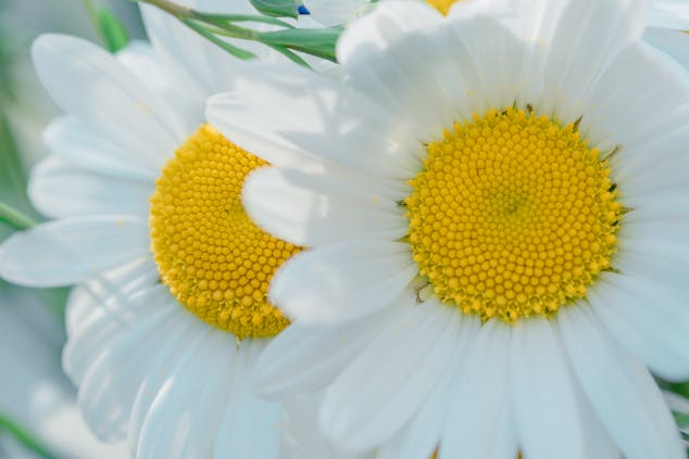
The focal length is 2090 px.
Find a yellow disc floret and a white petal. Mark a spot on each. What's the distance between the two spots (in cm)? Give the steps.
Yellow disc floret: at (511, 216), depth ~ 19.2 cm
White petal: at (478, 432), depth ~ 18.0 cm
Offset across the image ~ 1.9 cm
Depth offset = 19.2 - 18.0 = 1.2 cm
Distance = sqrt(offset across the image**2 + depth offset**2) = sqrt(1.9**2 + 1.2**2) = 2.2 cm
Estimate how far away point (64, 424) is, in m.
0.252
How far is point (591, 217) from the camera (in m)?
0.190
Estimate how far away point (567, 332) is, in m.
0.188
